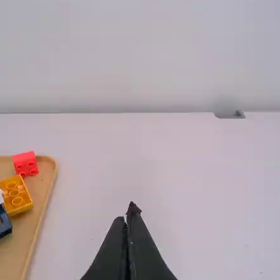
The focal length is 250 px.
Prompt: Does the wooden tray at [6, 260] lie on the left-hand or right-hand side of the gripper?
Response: Left, that's it.

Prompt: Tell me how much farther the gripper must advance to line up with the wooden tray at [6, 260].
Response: About 0.115 m.

